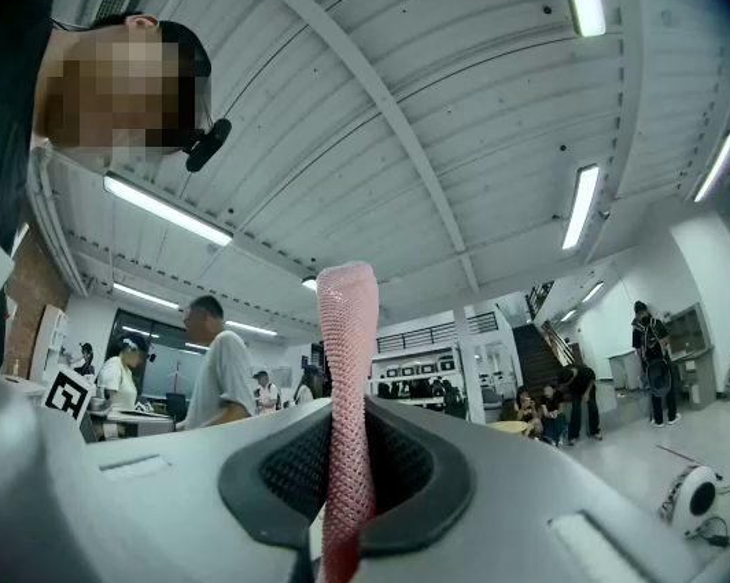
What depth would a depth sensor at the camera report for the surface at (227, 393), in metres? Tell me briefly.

Roughly 0.70 m.

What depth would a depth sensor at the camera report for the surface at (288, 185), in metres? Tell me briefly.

Roughly 1.64 m.

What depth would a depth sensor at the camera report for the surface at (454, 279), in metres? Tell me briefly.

Roughly 3.36 m.

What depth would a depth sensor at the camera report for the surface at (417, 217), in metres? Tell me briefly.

Roughly 2.10 m.

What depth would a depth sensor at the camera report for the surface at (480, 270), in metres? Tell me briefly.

Roughly 3.10 m.

